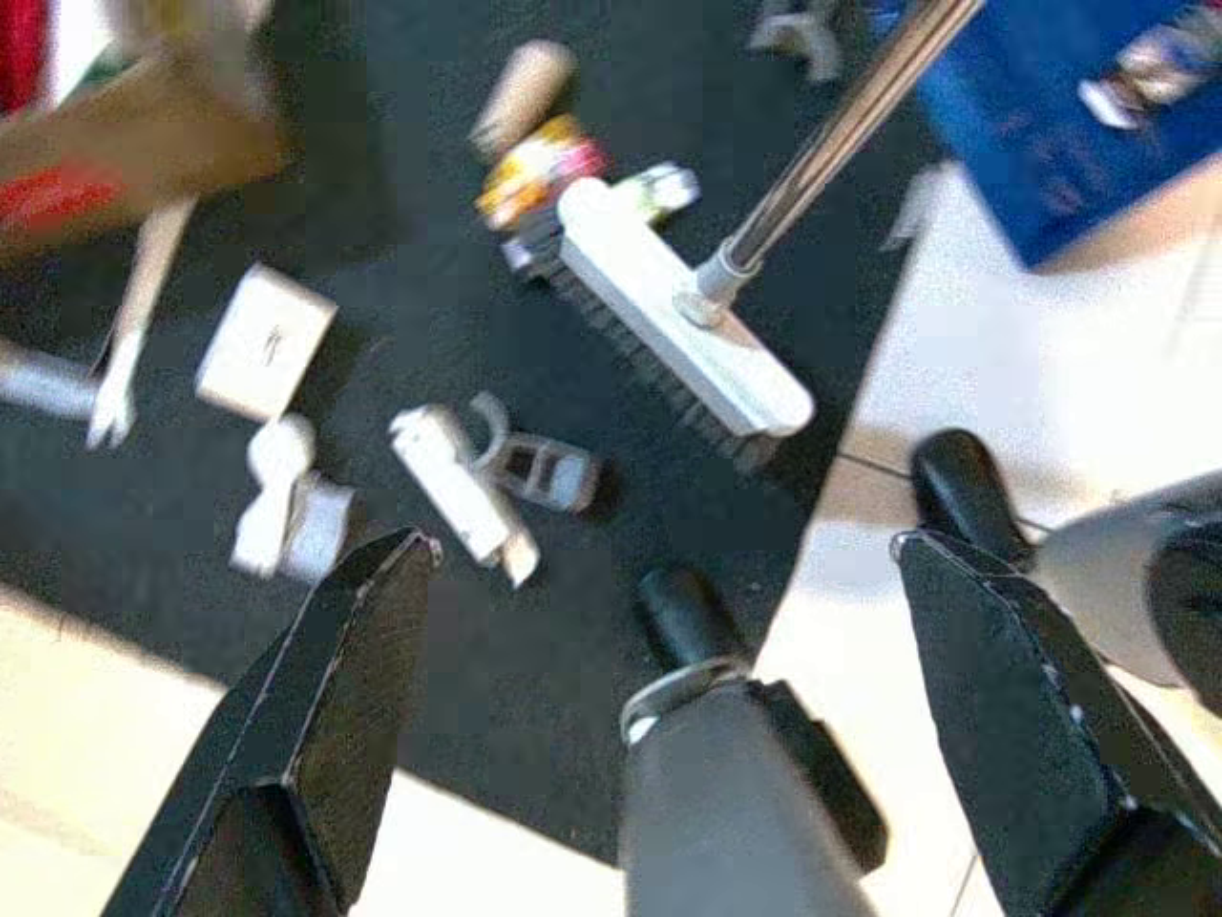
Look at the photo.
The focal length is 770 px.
A ruler laid along the small white box would read about twelve centimetres.
The span of the small white box from edge to edge is seven centimetres.
